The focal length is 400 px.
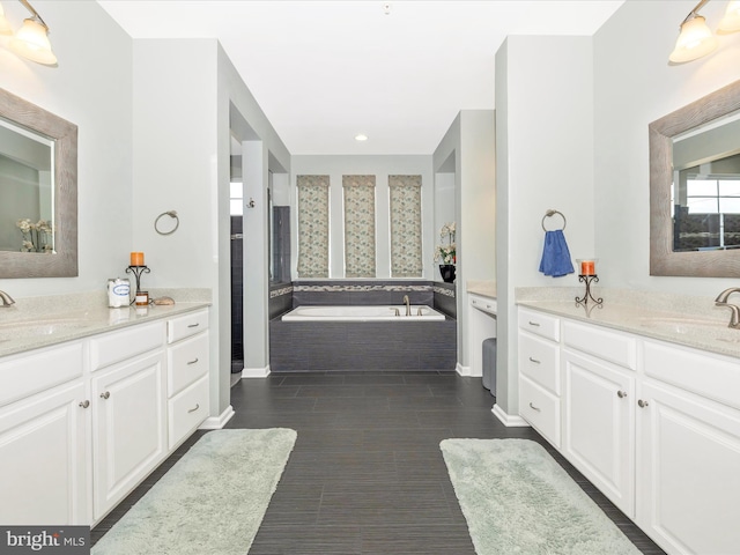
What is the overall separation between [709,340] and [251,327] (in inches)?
140

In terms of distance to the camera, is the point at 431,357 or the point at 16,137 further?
the point at 431,357

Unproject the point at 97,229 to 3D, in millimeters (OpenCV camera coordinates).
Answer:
(-1640, -289, 2438)

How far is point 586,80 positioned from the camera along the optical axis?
2768 millimetres

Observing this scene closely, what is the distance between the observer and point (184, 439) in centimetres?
236

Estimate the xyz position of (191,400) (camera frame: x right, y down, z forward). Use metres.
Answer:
(-1.08, 0.74, 2.44)

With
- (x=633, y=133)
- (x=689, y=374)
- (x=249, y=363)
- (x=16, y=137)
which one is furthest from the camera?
(x=249, y=363)

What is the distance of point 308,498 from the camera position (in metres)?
1.89

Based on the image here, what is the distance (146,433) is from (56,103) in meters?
1.76

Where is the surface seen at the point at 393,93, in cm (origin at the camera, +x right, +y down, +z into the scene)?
(21, -162, 356)

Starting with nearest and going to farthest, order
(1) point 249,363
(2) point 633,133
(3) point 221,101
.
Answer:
(2) point 633,133 < (3) point 221,101 < (1) point 249,363

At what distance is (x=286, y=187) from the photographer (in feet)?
17.6

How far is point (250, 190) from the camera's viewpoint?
403 centimetres

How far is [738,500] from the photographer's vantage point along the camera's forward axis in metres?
1.16

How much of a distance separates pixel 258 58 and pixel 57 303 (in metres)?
2.10

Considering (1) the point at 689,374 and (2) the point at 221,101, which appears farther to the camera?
(2) the point at 221,101

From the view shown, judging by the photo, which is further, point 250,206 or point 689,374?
point 250,206

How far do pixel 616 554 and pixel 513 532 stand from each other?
1.17 ft

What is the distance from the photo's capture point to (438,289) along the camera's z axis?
16.8 feet

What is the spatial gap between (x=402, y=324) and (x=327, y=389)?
108 centimetres

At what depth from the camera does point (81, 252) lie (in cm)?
230

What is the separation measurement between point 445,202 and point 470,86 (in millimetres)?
1908

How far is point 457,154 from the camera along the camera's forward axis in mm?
4168
